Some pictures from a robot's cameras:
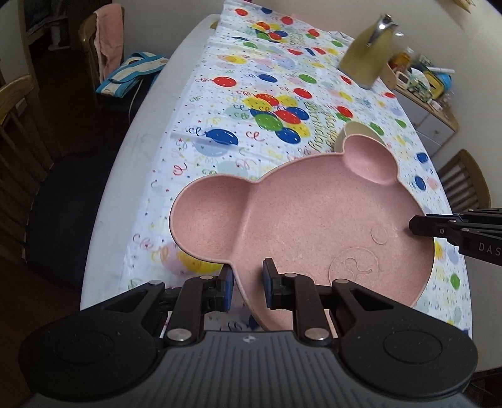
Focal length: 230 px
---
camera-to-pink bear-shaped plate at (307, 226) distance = 186 mm
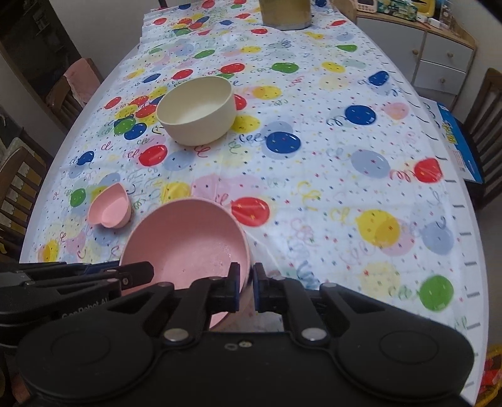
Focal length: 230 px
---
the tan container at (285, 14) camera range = 436 mm
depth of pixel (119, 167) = 331 mm
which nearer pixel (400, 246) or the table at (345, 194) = pixel (400, 246)
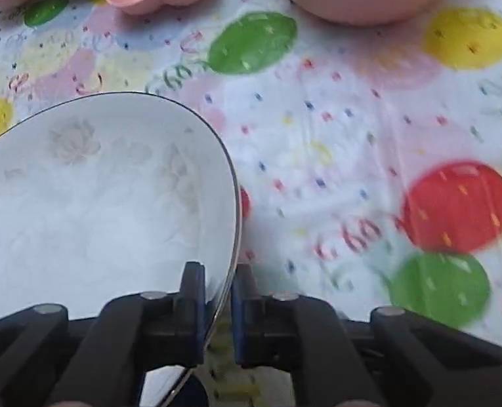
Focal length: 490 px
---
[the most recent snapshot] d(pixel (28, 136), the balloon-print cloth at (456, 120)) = 194 mm
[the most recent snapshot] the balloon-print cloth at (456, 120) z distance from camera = 208 mm
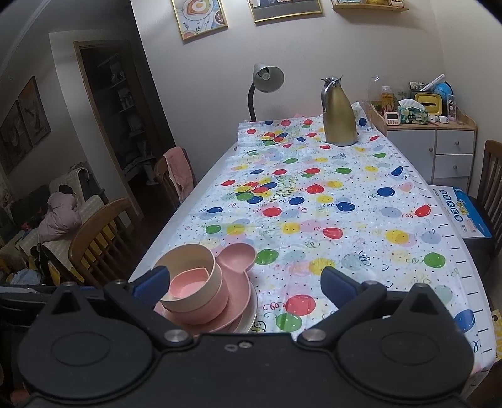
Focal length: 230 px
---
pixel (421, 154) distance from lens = 888 mm
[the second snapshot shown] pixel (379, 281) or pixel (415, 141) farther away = pixel (415, 141)
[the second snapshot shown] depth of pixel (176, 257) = 193 mm
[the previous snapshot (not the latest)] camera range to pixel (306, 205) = 214 mm
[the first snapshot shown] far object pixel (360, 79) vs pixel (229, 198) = pixel (360, 79)
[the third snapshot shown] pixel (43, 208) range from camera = 199 mm
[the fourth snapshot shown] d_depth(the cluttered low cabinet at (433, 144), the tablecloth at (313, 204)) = 254 mm
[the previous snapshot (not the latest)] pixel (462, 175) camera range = 198 mm
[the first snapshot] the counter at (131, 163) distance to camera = 297 mm
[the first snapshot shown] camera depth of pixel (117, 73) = 715 mm
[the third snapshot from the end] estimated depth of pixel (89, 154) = 373 mm
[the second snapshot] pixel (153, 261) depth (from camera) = 186 mm
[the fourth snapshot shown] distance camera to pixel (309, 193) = 633 mm
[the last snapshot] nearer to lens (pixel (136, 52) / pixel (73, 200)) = pixel (73, 200)
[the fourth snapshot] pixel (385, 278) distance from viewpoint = 344 mm
